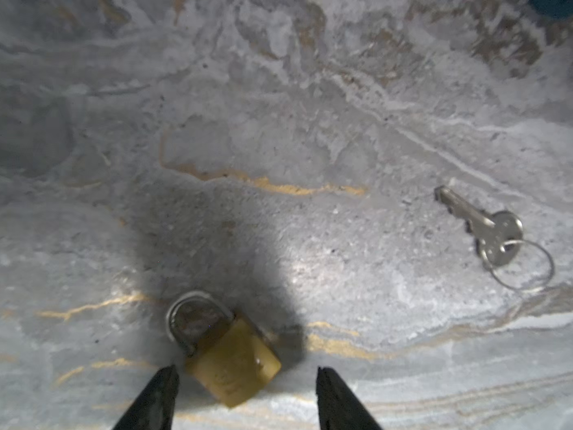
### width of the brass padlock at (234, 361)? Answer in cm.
2.5 centimetres.

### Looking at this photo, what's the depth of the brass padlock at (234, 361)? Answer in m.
0.090 metres.

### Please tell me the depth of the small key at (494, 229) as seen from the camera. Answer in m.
0.102 metres.

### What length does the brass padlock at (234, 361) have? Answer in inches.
1.6 inches.

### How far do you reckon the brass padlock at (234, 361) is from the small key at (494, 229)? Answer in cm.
10.6 centimetres.

